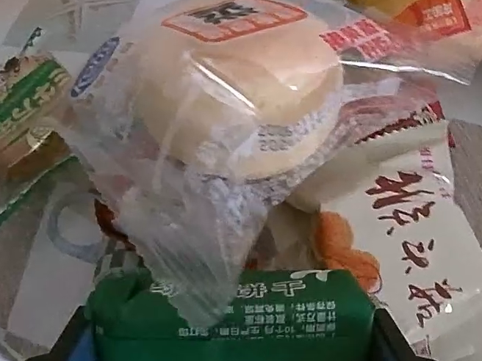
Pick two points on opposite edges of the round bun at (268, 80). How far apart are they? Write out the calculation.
Actual span ≈ 4.5 cm
Endpoints: (140, 84), (342, 79)
Span in pixels = √((342 − 140)² + (84 − 79)²) = 202 px
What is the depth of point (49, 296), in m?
0.15
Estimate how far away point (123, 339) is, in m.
0.10
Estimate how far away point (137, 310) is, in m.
0.10
